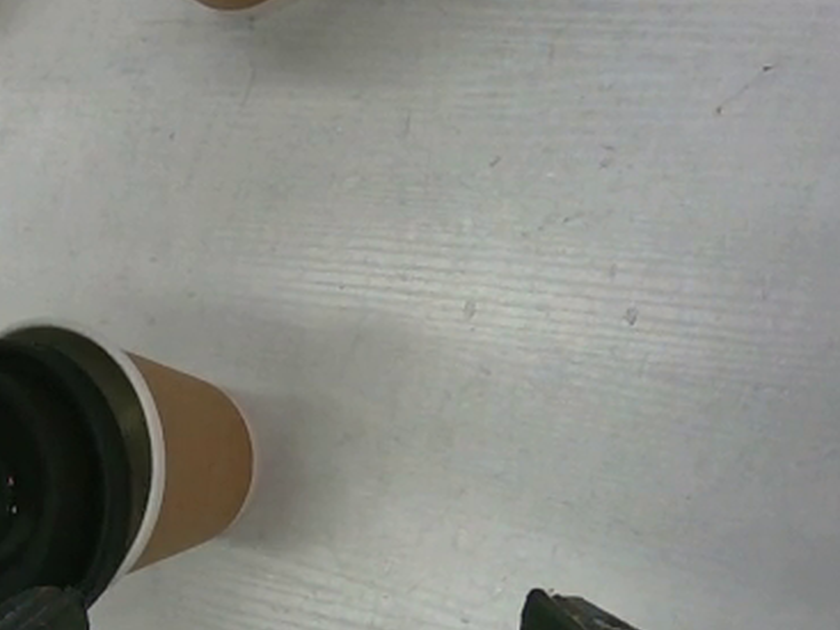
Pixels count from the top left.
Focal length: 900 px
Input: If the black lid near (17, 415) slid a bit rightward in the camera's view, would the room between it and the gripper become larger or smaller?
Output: smaller
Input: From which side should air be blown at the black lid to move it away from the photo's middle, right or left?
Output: right
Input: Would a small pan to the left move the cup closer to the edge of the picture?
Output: no
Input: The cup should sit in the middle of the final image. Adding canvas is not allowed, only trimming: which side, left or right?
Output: right
